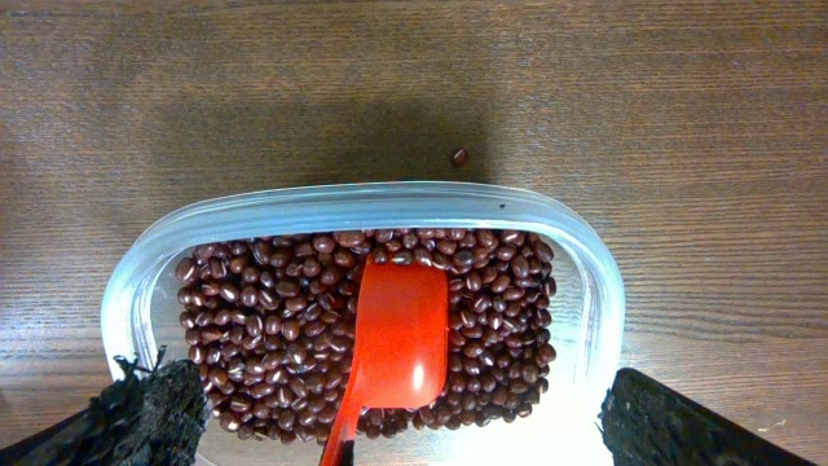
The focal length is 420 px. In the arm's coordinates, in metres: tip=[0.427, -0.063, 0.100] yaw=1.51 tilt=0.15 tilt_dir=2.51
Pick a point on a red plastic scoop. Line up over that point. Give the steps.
Red plastic scoop: pixel (401, 344)
Going straight down, the gripper lands at: (399, 295)
Gap right in the picture ≈ 0.001 m
Gap up in the picture ≈ -0.015 m
Picture right, in the arm's axes = (cos(yaw), sin(yaw)) = (cos(1.51), sin(1.51)) = (0.061, 0.998)
Picture up, in the arm's axes = (-sin(yaw), cos(yaw)) = (-0.998, 0.061)
Move = gap right × picture right + gap up × picture up = 0.001 × (0.061, 0.998) + (-0.015) × (-0.998, 0.061) = (0.015, 0.000) m
Target = tip + move = (0.427, -0.063) + (0.015, 0.000) = (0.442, -0.063) m
Distance to move = √(0.015² + 0.000²) = 0.015 m
Lined up before moving (within 0.02 m)? 0.015 < 0.02, so yes
